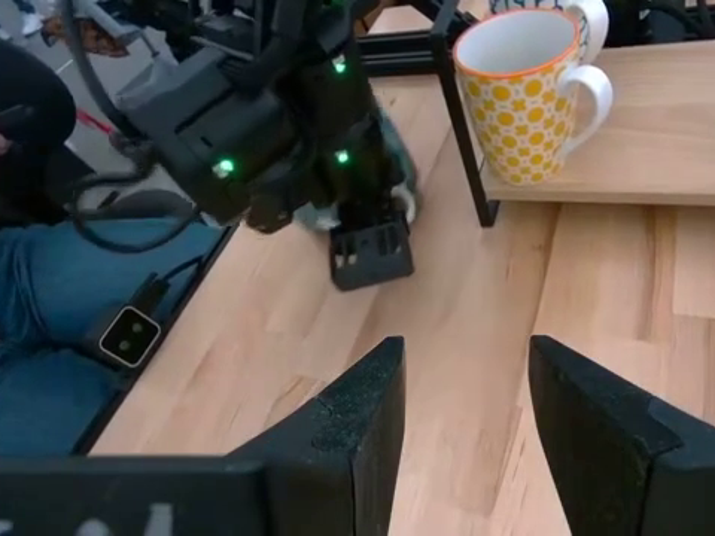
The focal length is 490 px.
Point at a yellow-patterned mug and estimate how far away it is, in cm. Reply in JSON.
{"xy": [522, 73], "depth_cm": 30.0}
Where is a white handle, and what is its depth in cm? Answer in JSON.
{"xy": [587, 75], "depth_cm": 30.4}
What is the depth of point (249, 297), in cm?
46.0
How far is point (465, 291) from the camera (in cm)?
40.1
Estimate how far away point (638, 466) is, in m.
0.062
